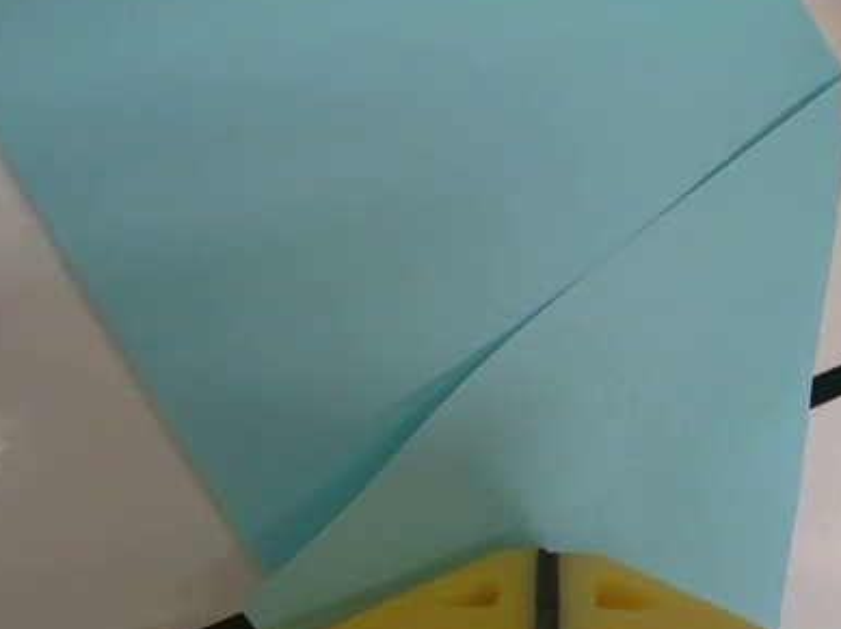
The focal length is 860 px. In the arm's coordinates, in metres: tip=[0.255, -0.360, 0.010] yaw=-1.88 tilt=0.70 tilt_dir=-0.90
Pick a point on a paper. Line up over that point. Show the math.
Paper: pixel (388, 89)
Going straight down, the gripper lands at: (534, 590)
Gap right in the picture: about -0.018 m
Gap up in the picture: about 0.055 m
Picture right, in the arm's axes = (cos(yaw), sin(yaw)) = (cos(-1.88), sin(-1.88)) = (-0.304, -0.953)
Picture up, in the arm's axes = (-sin(yaw), cos(yaw)) = (0.953, -0.304)
Move = gap right * picture right + gap up * picture up = -0.018 * (-0.304, -0.953) + 0.055 * (0.953, -0.304) = (0.058, 0.000) m
Goal = tip + move = (0.255, -0.360) + (0.058, 0.000) = (0.313, -0.360) m
Length of the move = sqrt(0.058^2 + 0.000^2) = 0.058 m
Lined up before the move (within 0.02 m)? 0.058 >= 0.02, so no
